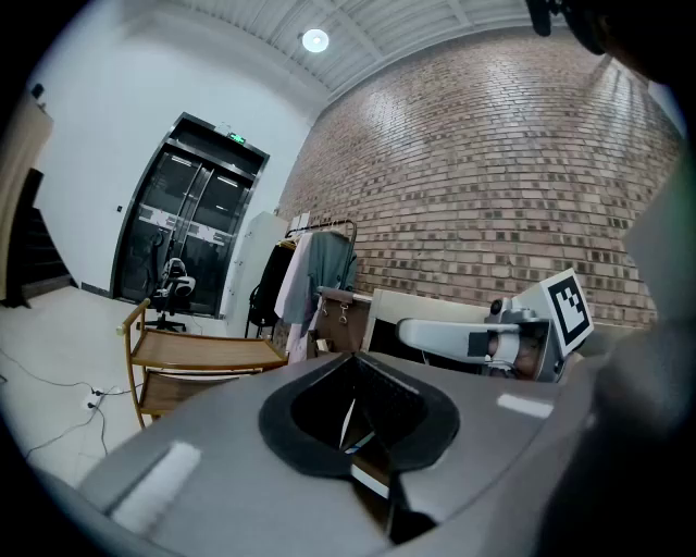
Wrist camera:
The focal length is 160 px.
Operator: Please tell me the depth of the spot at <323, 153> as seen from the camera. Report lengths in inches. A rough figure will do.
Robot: 84 in
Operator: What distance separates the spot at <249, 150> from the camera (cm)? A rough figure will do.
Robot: 225 cm
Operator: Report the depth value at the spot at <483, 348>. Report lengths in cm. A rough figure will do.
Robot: 10 cm
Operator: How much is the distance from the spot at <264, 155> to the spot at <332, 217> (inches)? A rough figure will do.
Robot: 94 in
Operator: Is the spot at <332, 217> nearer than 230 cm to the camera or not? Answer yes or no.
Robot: Yes
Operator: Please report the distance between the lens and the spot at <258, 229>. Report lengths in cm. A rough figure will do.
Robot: 195 cm
